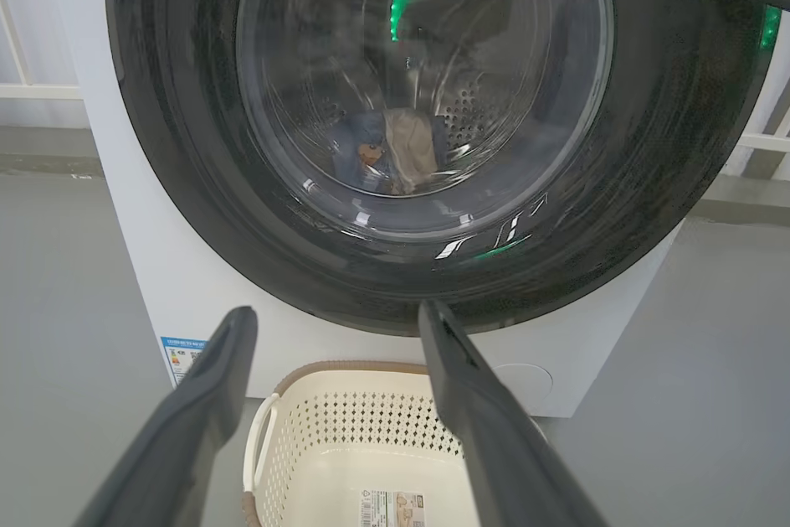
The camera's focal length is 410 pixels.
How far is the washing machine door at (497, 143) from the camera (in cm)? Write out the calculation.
Actual span ≈ 46.1 cm
Endpoints: (140, 143), (735, 143)
Span in the image = 735 − 140 = 595 px
Depth = focal length × actual span ÷ span in the image = 410 × 46.1 ÷ 595 = 31.8 cm
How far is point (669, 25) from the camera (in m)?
0.262
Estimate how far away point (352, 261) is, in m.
0.390
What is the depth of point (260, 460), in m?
0.395
